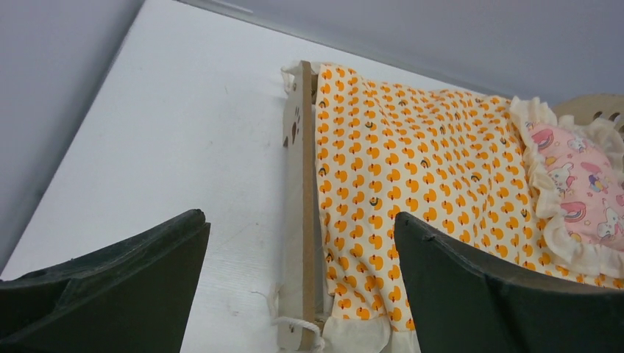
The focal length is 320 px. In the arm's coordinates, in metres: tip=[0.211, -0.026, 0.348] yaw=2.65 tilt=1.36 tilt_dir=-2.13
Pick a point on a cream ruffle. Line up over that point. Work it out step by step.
Cream ruffle: pixel (590, 259)
Spot straight below the gripper: (240, 298)
Offset right in the image ≈ 0.390 m
Offset up in the image ≈ 0.036 m
Image right, in the arm's axes = (cos(yaw), sin(yaw)) = (cos(2.65), sin(2.65)) = (-0.882, 0.472)
Image up, in the arm's axes = (-sin(yaw), cos(yaw)) = (-0.472, -0.882)
Move = offset right × image right + offset up × image up = 0.390 × (-0.882, 0.472) + 0.036 × (-0.472, -0.882) = (-0.361, 0.152) m
Target = tip + move = (0.211, -0.026) + (-0.361, 0.152) = (-0.150, 0.126) m
Distance to move = √((-0.361)² + 0.152²) = 0.392 m
Already lined up (within 0.02 m)? 0.392 ≥ 0.02, so no
